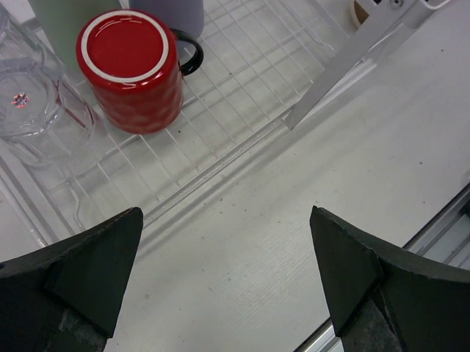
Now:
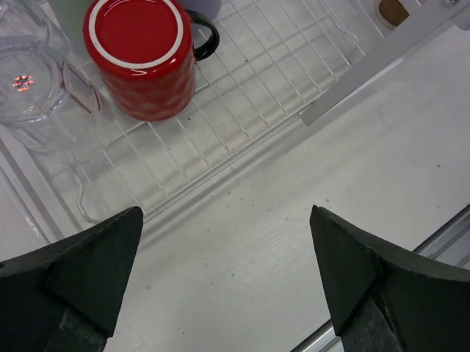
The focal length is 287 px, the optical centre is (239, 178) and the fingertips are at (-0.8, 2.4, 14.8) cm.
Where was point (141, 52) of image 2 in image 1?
[130, 67]
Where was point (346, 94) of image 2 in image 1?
[321, 95]
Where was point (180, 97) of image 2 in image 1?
[169, 109]
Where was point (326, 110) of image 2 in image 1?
[306, 112]
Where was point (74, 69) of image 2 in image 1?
[69, 87]
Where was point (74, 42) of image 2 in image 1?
[67, 64]
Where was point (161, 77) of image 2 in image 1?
[149, 89]
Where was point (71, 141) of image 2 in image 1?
[67, 154]
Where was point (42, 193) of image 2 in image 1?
[41, 207]
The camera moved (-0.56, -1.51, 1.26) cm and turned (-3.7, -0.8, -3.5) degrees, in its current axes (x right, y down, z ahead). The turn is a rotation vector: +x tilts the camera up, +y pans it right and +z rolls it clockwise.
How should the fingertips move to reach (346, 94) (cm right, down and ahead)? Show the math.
Same point in image 1: (321, 95)
Lens distortion: small
With the camera's turn undone = (321, 95) rotated by (3.7, 0.8, 3.5) degrees = (333, 80)
Parallax in y = 80 − 94 = -14 px
Pixels from centre = 80 − 178 = -98 px
Depth = (focal length × move down − pixels from centre × move ahead) ÷ parallax = (287 × (-1.51) − (-98) × 1.26) ÷ (-14) = (-433.37 − (-123.48)) ÷ (-14) = -309.89 ÷ (-14) = 22.1 cm
Right of the camera = (x − centre x) × depth ÷ focal length = (346 − 239) × 22.1 ÷ 287 = 8.2 cm
Down from the camera = (y − centre y) × depth ÷ focal length = (94 − 178) × 22.1 ÷ 287 = -6.5 cm
From the fingertips = (right, down, depth) − fingertips = (8.2, -6.5, 22.1) − (-0.8, 2.4, 14.8) = (9.0, -8.9, 7.3) cm
Between the fingers? no
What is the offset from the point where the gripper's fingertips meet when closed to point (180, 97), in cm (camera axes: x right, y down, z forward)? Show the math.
Same point in image 1: (169, 109)
Lens distortion: small
With the camera's turn undone = (169, 109) rotated by (3.7, 0.8, 3.5) degrees = (177, 85)
Parallax in y = 85 − 97 = -12 px
Pixels from centre = 85 − 178 = -93 px
Depth = (focal length × move down − pixels from centre × move ahead) ÷ parallax = (287 × (-1.51) − (-93) × 1.26) ÷ (-12) = (-433.37 − (-117.18)) ÷ (-12) = -316.19 ÷ (-12) = 26.3 cm
Right of the camera = (x − centre x) × depth ÷ focal length = (180 − 239) × 26.3 ÷ 287 = -5.4 cm
Down from the camera = (y − centre y) × depth ÷ focal length = (97 − 178) × 26.3 ÷ 287 = -7.4 cm
From the fingertips = (right, down, depth) − fingertips = (-5.4, -7.4, 26.3) − (-0.8, 2.4, 14.8) = (-4.6, -9.8, 11.5) cm
Between the fingers? no
